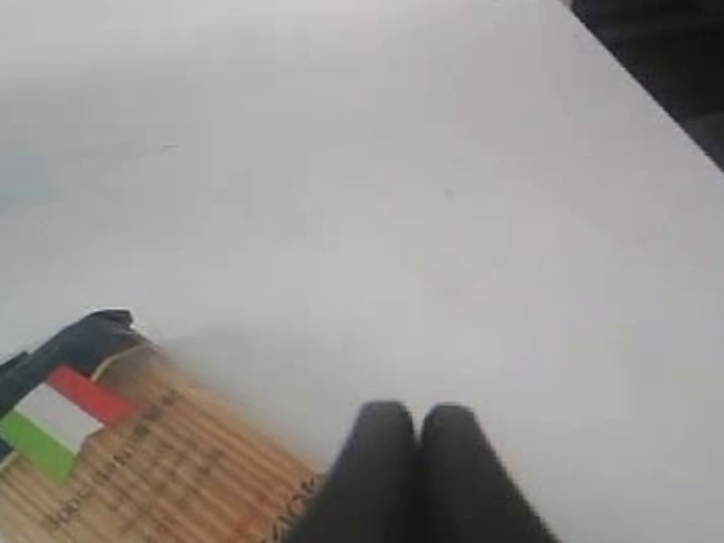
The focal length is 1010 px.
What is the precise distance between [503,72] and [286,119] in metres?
0.120

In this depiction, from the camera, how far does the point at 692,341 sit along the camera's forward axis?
0.378m

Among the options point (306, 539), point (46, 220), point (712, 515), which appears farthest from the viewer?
point (46, 220)

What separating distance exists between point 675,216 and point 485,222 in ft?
0.271

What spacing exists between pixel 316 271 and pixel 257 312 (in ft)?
0.105

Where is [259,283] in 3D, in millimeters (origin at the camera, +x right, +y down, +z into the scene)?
(-42, 5, 413)

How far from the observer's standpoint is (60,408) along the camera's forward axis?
33.2 centimetres

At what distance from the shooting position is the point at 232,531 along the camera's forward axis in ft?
0.952

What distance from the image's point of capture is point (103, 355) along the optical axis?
1.129 feet

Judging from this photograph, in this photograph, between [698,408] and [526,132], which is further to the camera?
[526,132]

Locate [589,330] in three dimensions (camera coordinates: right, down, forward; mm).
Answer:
(87, 23, 384)

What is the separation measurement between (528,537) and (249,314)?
31.7cm

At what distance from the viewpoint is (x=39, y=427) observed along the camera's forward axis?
32.8 centimetres

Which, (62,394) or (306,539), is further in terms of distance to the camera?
(62,394)

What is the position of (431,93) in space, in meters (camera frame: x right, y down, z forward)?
(0.036, -0.093, 0.519)

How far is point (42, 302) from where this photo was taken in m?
0.413

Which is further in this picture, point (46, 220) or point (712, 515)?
point (46, 220)

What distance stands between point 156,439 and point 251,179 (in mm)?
179

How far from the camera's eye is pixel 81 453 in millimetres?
319

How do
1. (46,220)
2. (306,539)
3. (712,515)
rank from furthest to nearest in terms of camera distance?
(46,220) → (712,515) → (306,539)

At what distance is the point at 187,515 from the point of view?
11.68 inches

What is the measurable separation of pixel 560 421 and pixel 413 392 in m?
0.053

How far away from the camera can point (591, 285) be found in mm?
403
